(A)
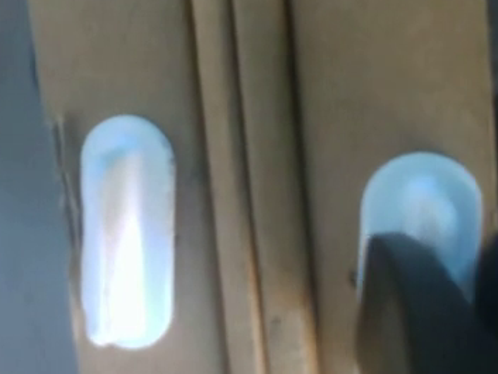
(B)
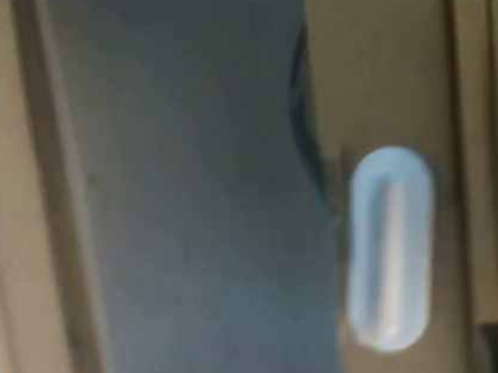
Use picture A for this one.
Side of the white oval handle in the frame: left.
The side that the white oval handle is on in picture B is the right.
